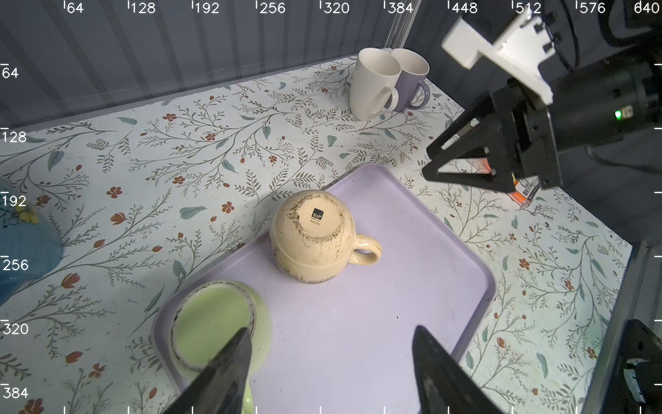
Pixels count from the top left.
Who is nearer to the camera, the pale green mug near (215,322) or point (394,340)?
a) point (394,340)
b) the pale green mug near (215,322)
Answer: b
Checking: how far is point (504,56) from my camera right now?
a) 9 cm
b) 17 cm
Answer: b
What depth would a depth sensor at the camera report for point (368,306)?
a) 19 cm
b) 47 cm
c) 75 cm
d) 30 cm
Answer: d
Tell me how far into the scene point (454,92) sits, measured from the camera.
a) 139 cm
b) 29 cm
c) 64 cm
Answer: c
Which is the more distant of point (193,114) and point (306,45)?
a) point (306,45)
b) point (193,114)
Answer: a
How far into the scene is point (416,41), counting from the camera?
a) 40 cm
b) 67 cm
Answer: b
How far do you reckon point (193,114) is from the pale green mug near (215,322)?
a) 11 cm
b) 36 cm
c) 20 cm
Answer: b
